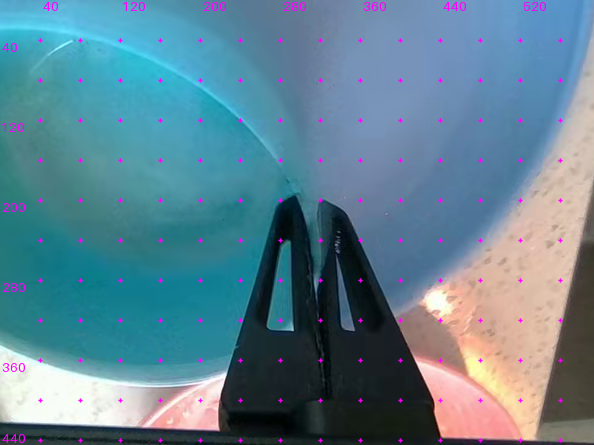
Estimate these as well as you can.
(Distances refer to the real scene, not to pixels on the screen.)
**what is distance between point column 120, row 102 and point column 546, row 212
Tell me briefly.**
Around 18.0 cm, point to point.

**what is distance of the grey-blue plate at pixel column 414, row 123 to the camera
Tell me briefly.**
15.3 cm or so.

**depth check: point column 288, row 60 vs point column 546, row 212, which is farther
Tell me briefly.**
Point column 546, row 212 is more distant.

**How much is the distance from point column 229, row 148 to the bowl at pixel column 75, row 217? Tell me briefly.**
Looks like 6.7 cm.

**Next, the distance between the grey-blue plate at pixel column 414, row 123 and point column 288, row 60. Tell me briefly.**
Roughly 5.2 cm in a straight line.

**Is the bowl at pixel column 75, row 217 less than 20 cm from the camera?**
Yes

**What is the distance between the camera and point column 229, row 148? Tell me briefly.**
It's about 14.8 cm away.

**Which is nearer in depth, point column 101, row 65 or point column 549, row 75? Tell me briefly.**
Looks like point column 101, row 65.

